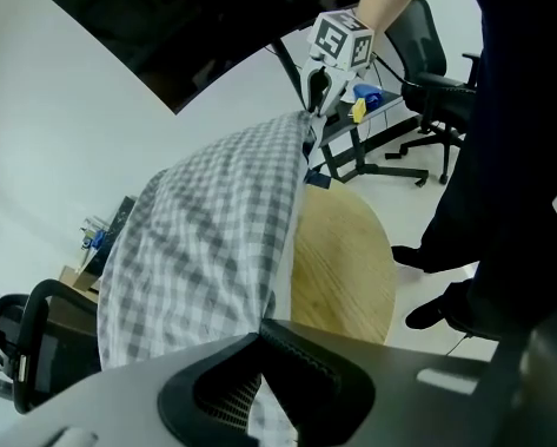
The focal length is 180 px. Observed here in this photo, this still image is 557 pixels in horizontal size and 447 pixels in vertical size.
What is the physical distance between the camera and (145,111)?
0.766m

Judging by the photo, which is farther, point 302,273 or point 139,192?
point 139,192

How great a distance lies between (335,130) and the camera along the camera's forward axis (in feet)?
2.203

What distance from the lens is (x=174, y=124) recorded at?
2.894 ft

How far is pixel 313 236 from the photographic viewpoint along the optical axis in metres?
0.333

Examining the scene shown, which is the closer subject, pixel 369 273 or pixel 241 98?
pixel 369 273

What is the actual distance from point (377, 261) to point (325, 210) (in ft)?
0.462

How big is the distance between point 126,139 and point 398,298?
1.768 m

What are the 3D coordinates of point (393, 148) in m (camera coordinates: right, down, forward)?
(0.913, -0.597, 1.248)

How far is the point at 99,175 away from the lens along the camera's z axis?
0.900 meters

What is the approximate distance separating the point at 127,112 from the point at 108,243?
0.806 meters

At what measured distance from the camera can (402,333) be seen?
65.4 centimetres

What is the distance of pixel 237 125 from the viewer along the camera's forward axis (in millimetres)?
1008

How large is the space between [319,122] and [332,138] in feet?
1.160

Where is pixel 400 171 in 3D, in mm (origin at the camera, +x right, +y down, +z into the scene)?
(779, -334, 1016)

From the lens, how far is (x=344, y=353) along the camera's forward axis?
0.064 metres

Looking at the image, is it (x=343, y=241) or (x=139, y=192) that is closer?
(x=343, y=241)
